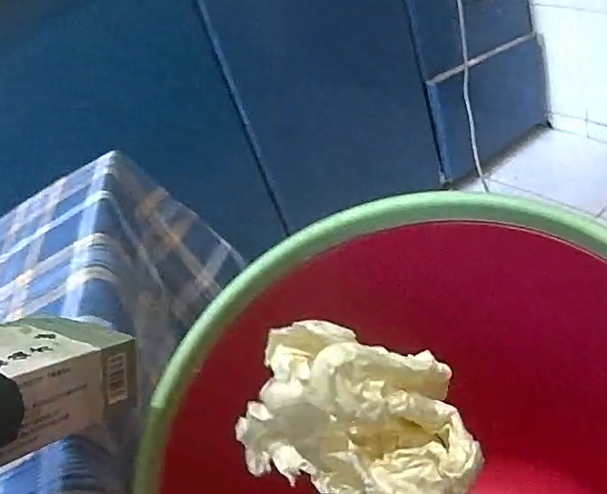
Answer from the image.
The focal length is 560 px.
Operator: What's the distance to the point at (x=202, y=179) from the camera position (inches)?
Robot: It's 33.6in away.
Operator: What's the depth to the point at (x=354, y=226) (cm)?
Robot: It's 27.0cm away.
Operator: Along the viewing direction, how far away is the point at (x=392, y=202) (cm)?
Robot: 26.6cm.
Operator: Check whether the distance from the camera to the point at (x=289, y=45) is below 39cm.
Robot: No.
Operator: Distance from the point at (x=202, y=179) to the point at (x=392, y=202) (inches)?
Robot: That's roughly 24.6in.
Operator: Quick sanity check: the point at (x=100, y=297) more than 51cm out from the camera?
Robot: No.
